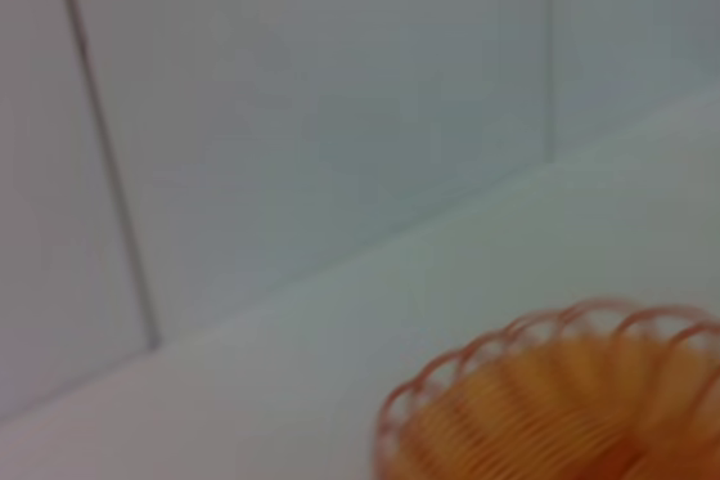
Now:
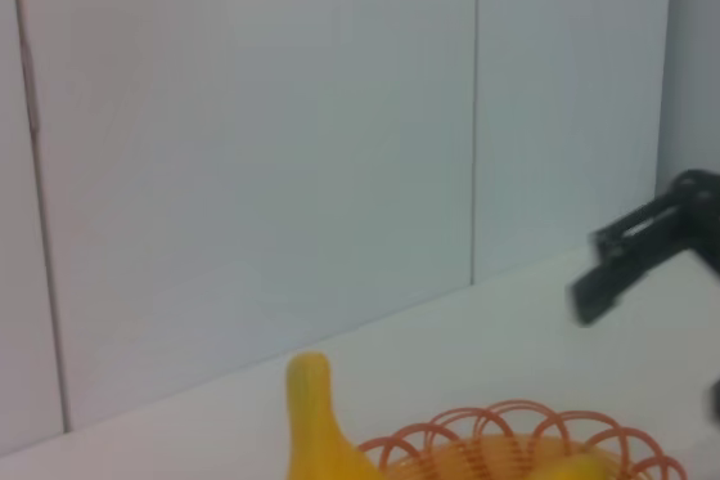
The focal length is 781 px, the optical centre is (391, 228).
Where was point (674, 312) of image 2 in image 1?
out of view
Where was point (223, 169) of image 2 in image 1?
[268, 76]
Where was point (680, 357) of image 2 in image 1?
out of view
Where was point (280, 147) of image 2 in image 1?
[326, 45]
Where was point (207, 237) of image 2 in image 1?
[261, 149]
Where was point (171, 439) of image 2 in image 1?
[250, 353]
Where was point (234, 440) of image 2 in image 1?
[310, 351]
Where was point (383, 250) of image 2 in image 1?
[446, 141]
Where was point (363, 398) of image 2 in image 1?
[435, 298]
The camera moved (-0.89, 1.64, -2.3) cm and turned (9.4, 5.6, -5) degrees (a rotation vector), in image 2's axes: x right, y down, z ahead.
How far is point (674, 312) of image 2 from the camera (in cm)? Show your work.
Match in image 1: out of view, so can't triangulate
Estimated depth ≈ 66.6 cm
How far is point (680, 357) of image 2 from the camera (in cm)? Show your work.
Match in image 1: out of view, so can't triangulate
Estimated depth ≈ 57.4 cm
